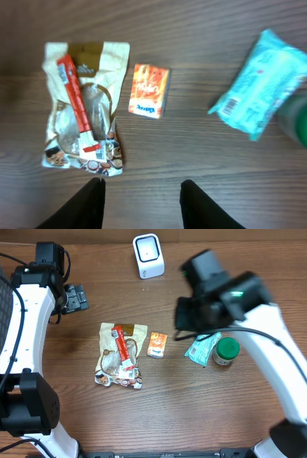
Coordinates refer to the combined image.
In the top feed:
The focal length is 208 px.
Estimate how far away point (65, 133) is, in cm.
36.8
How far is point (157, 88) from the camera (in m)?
0.303
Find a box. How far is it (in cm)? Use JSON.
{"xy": [150, 89], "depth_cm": 30.8}
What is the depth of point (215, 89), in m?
0.306
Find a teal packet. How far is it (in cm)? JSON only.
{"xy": [264, 83], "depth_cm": 26.6}
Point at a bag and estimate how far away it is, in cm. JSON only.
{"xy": [98, 108], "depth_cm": 34.2}
